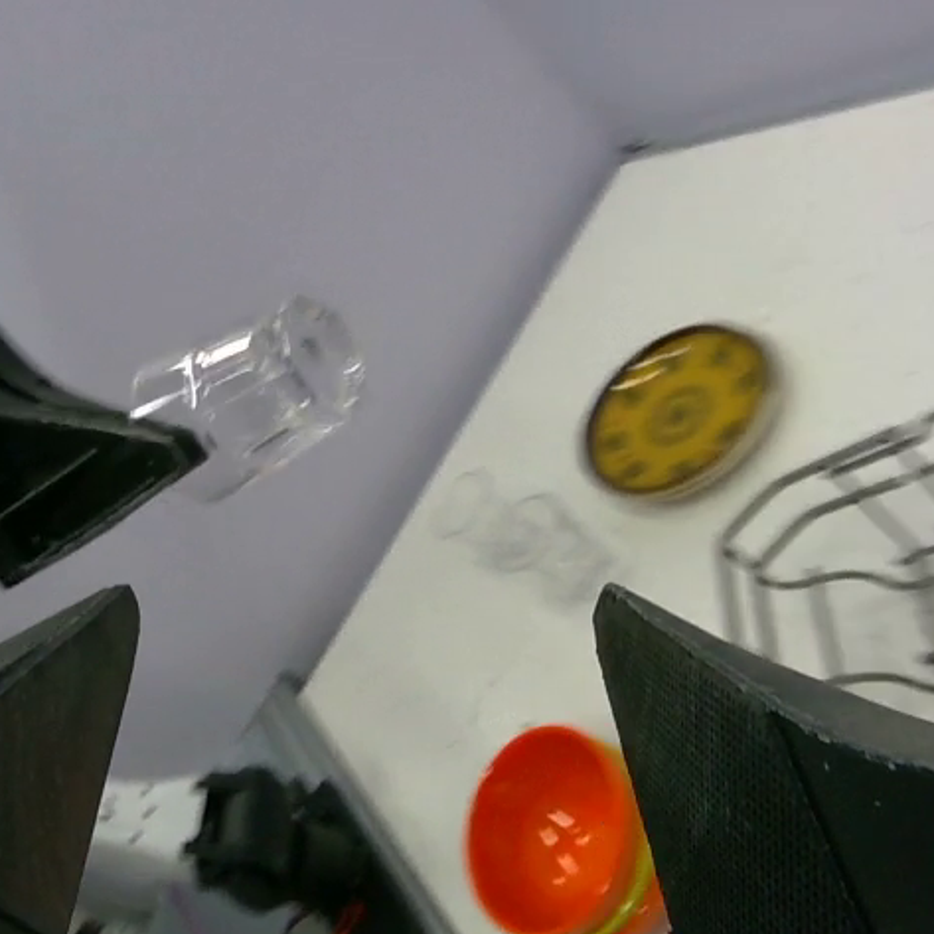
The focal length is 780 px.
i need the depth for the yellow patterned plate at <688, 405>
Answer in cm. Roughly is fine.
58 cm
Tell me how wide the yellow patterned plate at <688, 405> is. Answer in cm. Roughly is fine.
15 cm
Estimate the true distance between the yellow patterned plate at <688, 405> and the dish rack at <854, 557>. Answer in cm. Roughly is fine.
18 cm
